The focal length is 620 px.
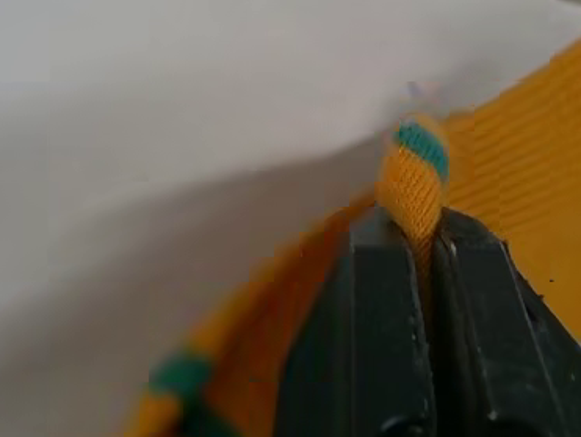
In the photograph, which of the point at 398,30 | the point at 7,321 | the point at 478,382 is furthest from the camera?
the point at 398,30

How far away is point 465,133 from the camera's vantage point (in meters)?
0.134

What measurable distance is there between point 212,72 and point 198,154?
0.029 metres

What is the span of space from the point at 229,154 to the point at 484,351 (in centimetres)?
12.0

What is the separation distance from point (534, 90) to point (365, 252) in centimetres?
9.5

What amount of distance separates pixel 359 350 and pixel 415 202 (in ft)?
0.092

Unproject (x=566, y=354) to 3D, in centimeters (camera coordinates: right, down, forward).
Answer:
(2.9, 1.4, 6.4)

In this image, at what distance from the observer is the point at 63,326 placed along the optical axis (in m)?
0.130

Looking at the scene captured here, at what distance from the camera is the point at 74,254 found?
0.451 feet

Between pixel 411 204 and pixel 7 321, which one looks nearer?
pixel 411 204

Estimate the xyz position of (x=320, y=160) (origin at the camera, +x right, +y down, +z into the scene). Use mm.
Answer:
(9, -18, 193)

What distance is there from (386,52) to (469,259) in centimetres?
18.0

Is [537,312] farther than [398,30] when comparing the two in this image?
No

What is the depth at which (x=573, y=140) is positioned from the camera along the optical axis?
14.9 cm

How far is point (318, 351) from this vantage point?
0.066m

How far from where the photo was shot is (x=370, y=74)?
227 mm

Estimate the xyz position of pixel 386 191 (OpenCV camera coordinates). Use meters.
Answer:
(0.014, -0.004, 0.088)

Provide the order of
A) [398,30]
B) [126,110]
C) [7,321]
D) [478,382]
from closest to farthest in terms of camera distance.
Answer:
[478,382] → [7,321] → [126,110] → [398,30]

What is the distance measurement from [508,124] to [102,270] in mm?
97

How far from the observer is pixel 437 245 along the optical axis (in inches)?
3.06

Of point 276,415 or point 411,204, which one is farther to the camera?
point 411,204

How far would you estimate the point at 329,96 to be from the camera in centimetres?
20.8

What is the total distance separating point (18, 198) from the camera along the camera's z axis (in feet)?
0.444
